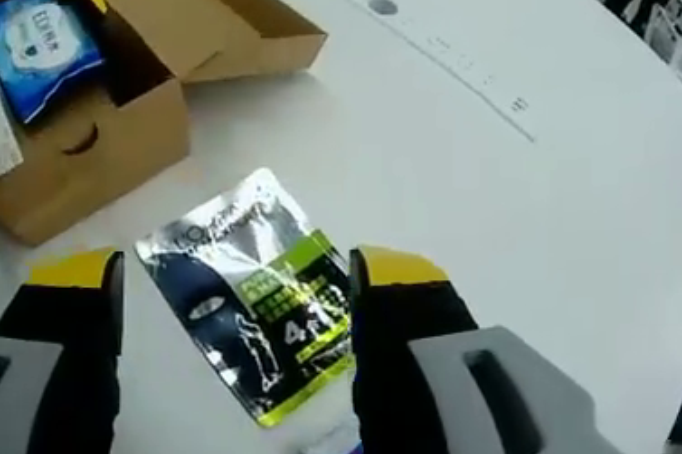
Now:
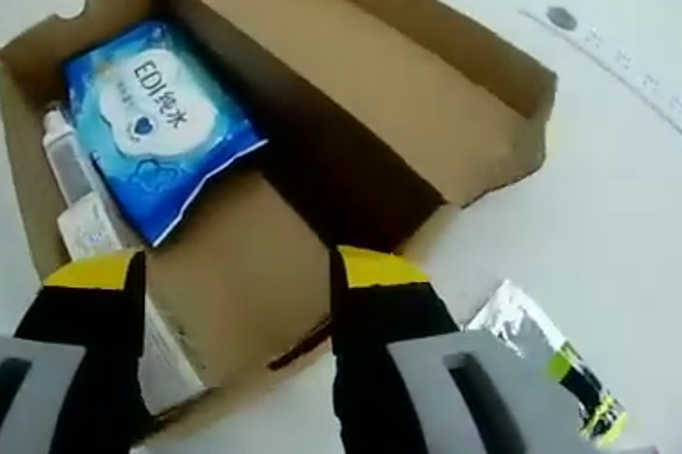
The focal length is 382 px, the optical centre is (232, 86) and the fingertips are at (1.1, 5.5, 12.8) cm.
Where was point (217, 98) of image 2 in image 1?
[80, 35]
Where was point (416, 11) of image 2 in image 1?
out of view
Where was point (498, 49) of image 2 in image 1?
out of view
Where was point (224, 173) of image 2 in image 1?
[75, 80]
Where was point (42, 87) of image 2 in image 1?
out of view
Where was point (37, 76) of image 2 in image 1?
out of view
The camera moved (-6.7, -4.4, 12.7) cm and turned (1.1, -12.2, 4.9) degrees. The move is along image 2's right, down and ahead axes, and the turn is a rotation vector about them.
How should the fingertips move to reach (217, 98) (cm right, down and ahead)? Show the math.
In image 1: (80, 35)
Lens distortion: too large to triangulate
Depth by eye ≈ 26.7 cm
Right of the camera = (x − centre x) × depth ÷ focal length = (217 − 232) × 26.7 ÷ 382 = -1.0 cm
Down from the camera = (y − centre y) × depth ÷ focal length = (98 − 86) × 26.7 ÷ 382 = 0.8 cm
From the fingertips = (right, down, depth) − fingertips = (-1.0, 0.8, 26.7) − (1.1, 5.5, 12.8) = (-2.1, -4.7, 13.9) cm
Would the fingertips close on that exact spot? no
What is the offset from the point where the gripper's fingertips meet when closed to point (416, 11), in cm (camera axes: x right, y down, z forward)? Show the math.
In image 1: out of view, so can't triangulate
Depth by eye ≈ 27.0 cm
Right of the camera ≈ 14.4 cm
Down from the camera ≈ -5.8 cm
From the fingertips = (right, down, depth) − fingertips = (14.4, -5.8, 27.0) − (1.1, 5.5, 12.8) = (13.3, -11.3, 14.2) cm
Would the fingertips close on that exact spot? no
